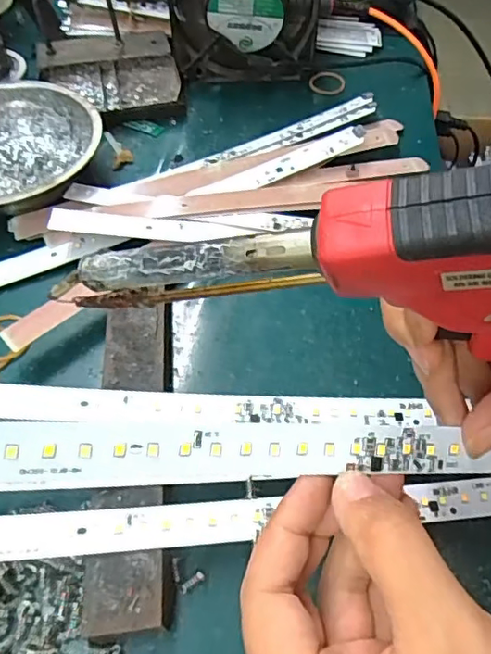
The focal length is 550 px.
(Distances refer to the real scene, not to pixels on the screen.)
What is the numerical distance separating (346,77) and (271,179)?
164 millimetres

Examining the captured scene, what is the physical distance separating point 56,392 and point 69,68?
30.7 cm

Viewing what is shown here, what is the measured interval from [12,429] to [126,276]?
5.7 cm

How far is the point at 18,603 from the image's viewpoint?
0.840ft

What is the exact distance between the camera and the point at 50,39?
466mm

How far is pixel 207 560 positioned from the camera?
267 millimetres

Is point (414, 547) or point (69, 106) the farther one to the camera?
point (69, 106)

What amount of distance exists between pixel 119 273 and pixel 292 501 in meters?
0.097

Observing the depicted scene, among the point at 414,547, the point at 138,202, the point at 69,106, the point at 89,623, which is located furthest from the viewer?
the point at 69,106

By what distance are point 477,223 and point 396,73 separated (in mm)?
394

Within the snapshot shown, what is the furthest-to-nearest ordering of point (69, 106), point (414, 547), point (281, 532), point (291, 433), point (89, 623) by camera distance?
point (69, 106) > point (291, 433) > point (89, 623) > point (281, 532) > point (414, 547)

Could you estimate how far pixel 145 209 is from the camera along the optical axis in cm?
35.7

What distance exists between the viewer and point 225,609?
0.258m

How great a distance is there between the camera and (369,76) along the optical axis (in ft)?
1.510

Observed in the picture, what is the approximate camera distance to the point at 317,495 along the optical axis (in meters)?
0.196

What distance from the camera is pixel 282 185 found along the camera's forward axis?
1.227ft

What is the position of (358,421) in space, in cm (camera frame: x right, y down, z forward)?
(5.9, 4.7, 29.1)

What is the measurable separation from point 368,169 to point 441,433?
23.8 centimetres

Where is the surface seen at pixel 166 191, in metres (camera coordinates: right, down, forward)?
(-0.053, -0.094, 0.372)

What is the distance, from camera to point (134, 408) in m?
0.285

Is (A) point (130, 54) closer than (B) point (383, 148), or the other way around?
(B) point (383, 148)

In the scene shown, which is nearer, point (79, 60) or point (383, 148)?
point (383, 148)

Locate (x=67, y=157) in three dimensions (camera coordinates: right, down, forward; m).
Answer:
(-0.130, -0.126, 0.406)
